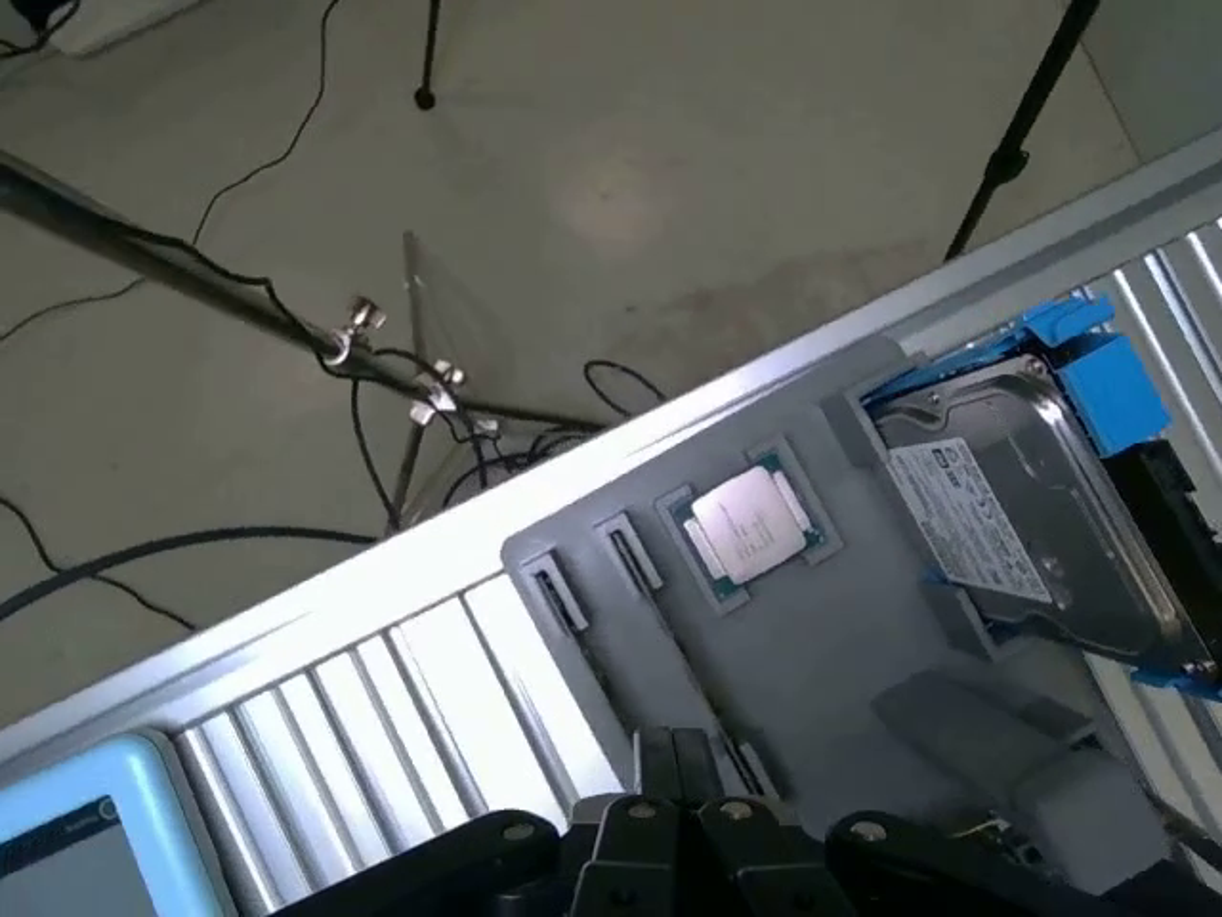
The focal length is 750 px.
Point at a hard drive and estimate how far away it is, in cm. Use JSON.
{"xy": [1003, 482], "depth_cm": 23.4}
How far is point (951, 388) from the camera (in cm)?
24.5
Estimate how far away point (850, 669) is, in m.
0.338
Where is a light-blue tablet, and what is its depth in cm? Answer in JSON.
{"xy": [104, 835], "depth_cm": 31.0}
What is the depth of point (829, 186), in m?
1.246
